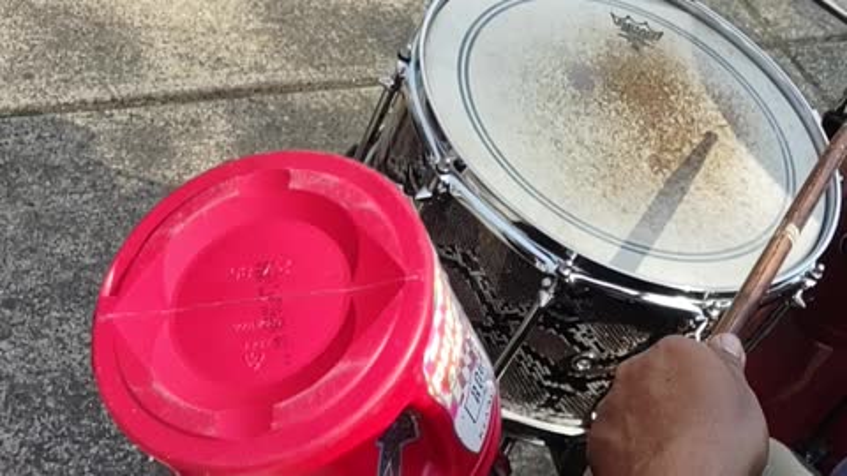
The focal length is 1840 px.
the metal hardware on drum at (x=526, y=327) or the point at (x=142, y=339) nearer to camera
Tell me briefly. The point at (x=142, y=339).
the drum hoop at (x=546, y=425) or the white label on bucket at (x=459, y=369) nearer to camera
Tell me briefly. The white label on bucket.
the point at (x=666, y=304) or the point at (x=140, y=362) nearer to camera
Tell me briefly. The point at (x=140, y=362).
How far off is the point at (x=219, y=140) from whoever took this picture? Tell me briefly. Approximately 187 cm.
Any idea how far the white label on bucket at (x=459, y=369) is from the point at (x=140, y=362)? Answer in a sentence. They're about 20 cm apart.
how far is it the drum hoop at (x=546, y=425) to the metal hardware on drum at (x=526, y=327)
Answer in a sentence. I'd say 13 cm.
